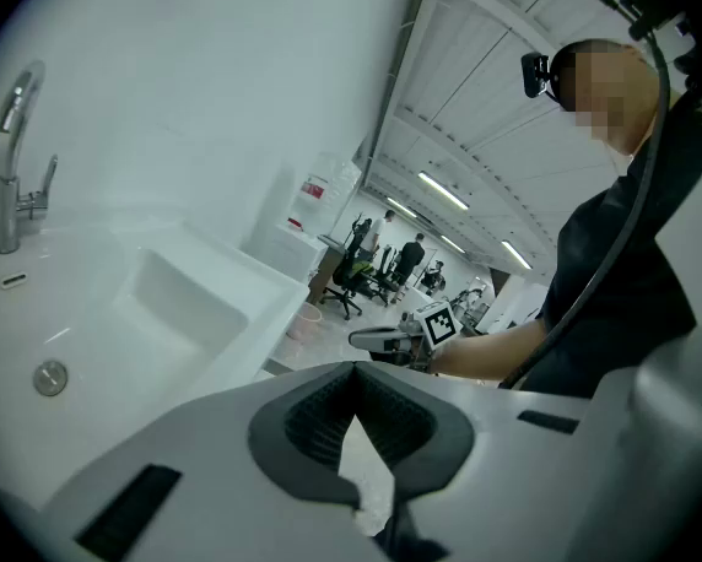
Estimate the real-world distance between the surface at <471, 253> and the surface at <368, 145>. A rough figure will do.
distance from the surface at <471, 253> to the surface at <368, 145> is roughly 391 cm
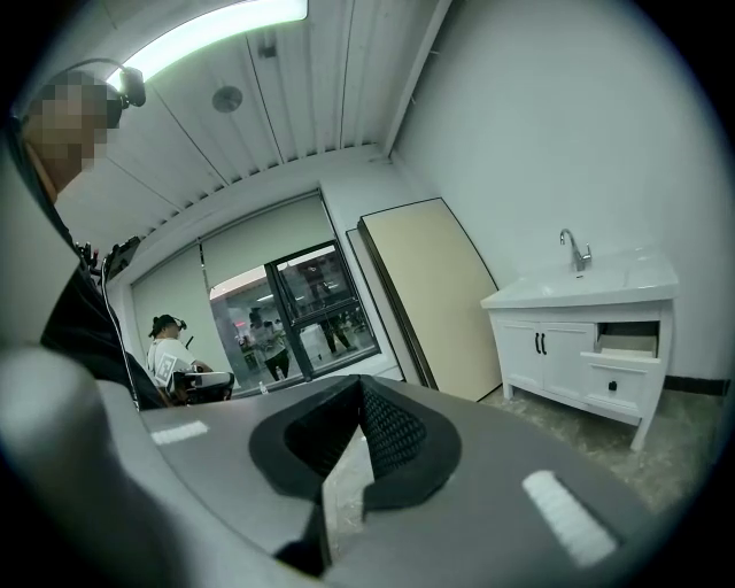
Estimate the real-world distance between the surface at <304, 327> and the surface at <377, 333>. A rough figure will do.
distance from the surface at <304, 327> to the surface at <377, 333> is roughly 88 cm
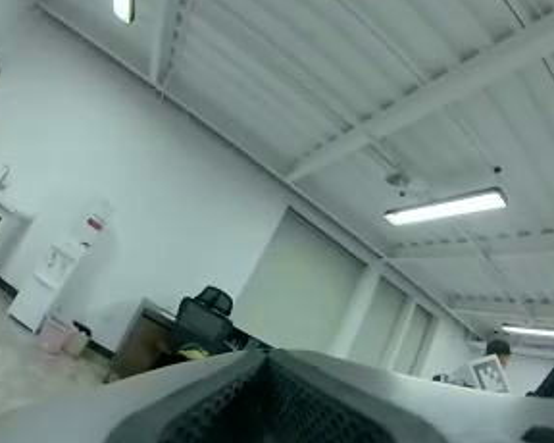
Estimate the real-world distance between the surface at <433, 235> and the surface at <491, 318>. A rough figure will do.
distance from the surface at <433, 235> to the surface at <491, 318> is roughly 242 cm
